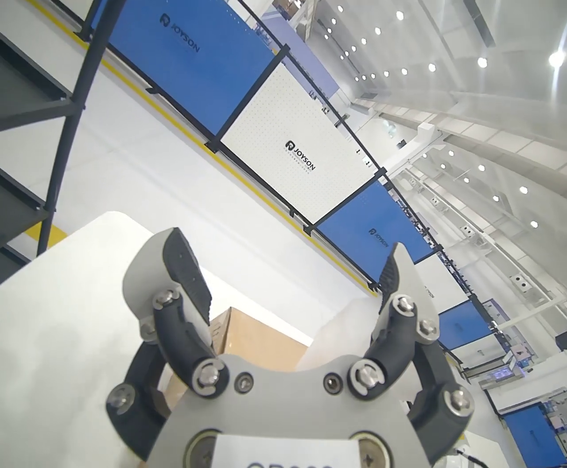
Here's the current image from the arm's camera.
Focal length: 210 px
Q1. Say which is nearer to the lens: point [477, 307] or the box at pixel [258, 337].
A1. box at pixel [258, 337]

Q2. Compute the depth of point [178, 61] in camera coordinates. (Unit: m)
A2. 1.77

Q3. What is the depth value of point [155, 154]? (Unit: m)
A3. 1.55

Q4. Which is closer to the camera if you compare point [223, 60] and point [134, 232]?
A4. point [134, 232]

Q5. How much distance separates the camera from point [151, 112]? (Unit: m)
A5. 1.80

Q6. distance from camera to point [88, 219]? (Unit: m)
A6. 0.94

Q7. What is the direct line distance between the box at pixel [258, 337] and point [178, 61]? (Unit: m)
A7. 2.40

